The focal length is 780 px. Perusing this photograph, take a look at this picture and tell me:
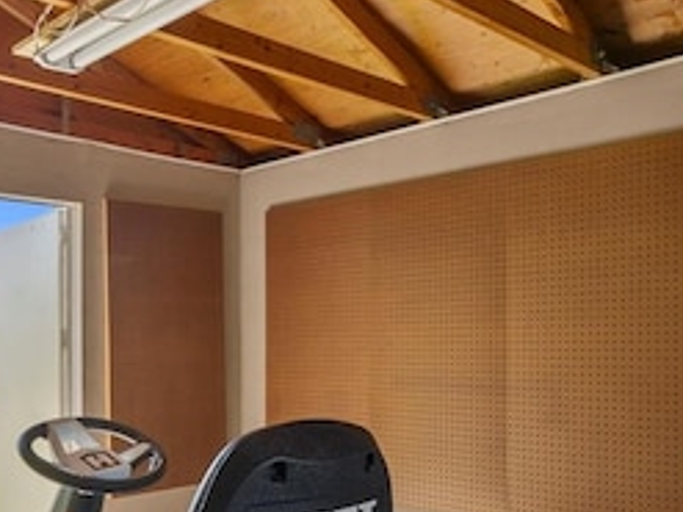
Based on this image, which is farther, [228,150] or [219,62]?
[228,150]

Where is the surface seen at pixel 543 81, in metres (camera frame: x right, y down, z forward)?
(0.75, -0.64, 3.22)

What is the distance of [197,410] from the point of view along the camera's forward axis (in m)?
3.90

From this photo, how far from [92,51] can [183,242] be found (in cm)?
163

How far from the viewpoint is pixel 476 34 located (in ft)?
10.2

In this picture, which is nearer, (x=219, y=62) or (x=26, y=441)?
(x=26, y=441)

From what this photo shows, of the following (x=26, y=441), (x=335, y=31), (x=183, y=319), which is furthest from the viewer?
(x=183, y=319)

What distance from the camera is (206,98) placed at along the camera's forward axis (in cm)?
380

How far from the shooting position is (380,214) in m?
3.60

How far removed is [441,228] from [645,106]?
0.87 meters

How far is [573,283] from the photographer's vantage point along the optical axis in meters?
2.95

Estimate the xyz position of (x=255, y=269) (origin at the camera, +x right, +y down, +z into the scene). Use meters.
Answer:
(-0.46, 0.09, 4.13)

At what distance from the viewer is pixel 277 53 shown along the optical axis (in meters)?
2.82

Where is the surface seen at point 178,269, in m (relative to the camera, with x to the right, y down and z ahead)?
(-0.83, 0.08, 3.93)

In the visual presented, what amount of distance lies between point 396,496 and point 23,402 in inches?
73.6

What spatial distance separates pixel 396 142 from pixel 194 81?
3.15 feet

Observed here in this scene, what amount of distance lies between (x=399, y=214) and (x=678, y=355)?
1.31 m

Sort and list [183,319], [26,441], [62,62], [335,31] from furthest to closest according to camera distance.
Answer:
[183,319]
[335,31]
[62,62]
[26,441]

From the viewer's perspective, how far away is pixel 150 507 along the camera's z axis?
12.2 feet

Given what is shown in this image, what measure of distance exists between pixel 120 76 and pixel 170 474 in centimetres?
187

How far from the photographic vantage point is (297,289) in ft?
12.7

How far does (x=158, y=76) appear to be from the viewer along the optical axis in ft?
12.1

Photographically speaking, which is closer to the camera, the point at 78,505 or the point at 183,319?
the point at 78,505
